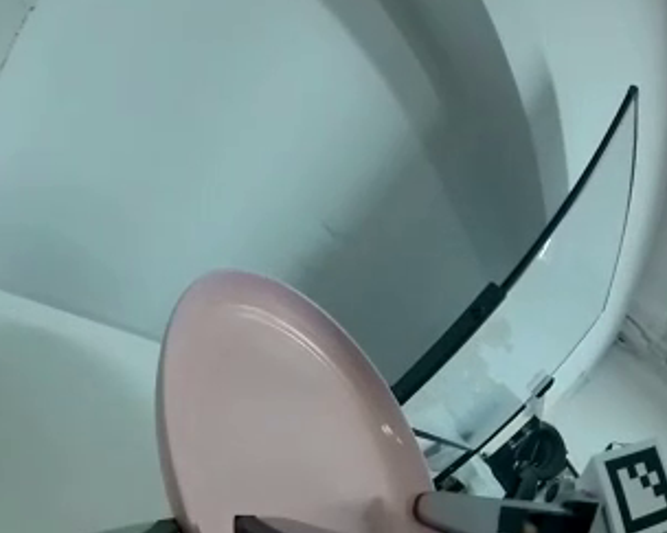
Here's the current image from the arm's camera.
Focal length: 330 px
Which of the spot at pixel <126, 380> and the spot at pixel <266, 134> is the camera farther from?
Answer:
spot at pixel <266, 134>
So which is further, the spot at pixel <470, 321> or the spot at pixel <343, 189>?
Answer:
spot at pixel <343, 189>
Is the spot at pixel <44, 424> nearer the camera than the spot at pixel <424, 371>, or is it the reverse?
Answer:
spot at pixel <44, 424>
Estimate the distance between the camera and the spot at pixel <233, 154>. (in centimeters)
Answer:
54.0
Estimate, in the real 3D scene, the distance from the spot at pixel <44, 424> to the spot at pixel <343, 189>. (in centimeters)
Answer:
65.1
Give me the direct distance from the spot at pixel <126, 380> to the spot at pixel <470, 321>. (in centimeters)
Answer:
56.4
